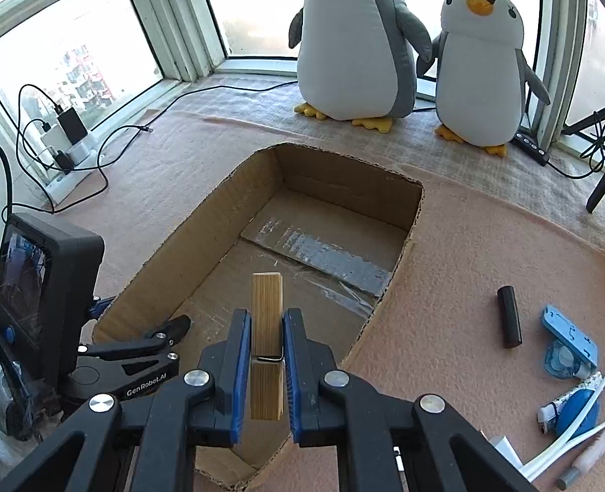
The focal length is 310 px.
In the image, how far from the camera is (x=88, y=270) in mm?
127

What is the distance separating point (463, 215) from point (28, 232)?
1.197ft

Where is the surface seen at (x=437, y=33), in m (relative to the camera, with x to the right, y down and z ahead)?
(0.192, -0.281, 0.321)

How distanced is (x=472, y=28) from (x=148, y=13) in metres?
0.630

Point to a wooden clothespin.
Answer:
(266, 317)

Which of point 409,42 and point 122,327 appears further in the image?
point 409,42

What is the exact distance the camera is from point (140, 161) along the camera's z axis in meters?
0.448

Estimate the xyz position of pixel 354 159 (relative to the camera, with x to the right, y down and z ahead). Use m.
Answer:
(0.047, -0.076, 0.268)

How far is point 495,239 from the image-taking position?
0.274m

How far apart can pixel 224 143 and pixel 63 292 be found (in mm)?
365

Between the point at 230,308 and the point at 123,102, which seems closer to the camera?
the point at 230,308

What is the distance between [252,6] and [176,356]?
0.629 metres

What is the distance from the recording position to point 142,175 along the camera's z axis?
0.424 meters

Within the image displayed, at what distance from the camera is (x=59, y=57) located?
0.379 meters

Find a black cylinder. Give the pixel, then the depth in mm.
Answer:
(509, 317), 213 mm

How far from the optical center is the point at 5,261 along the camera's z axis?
0.122 meters

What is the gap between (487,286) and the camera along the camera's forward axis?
0.810 feet

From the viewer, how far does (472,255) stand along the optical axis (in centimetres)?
26.8

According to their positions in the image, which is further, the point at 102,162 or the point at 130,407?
the point at 102,162
